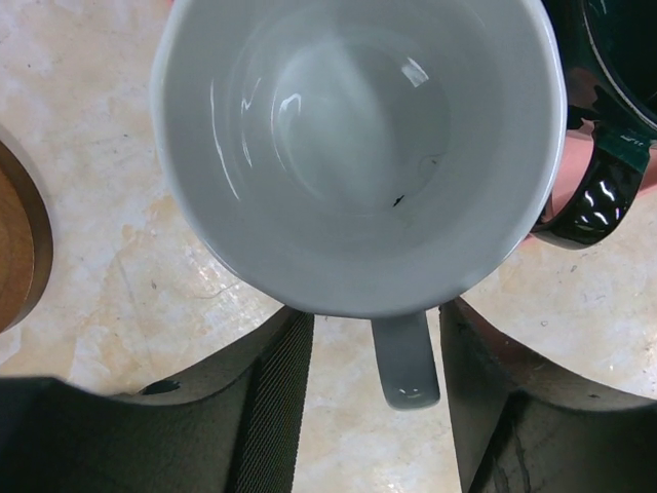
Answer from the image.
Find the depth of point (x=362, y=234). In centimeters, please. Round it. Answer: 11
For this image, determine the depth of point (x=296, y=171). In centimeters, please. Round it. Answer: 12
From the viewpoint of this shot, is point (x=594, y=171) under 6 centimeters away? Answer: No
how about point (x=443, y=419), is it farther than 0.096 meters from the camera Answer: Yes
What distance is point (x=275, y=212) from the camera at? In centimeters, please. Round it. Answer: 11
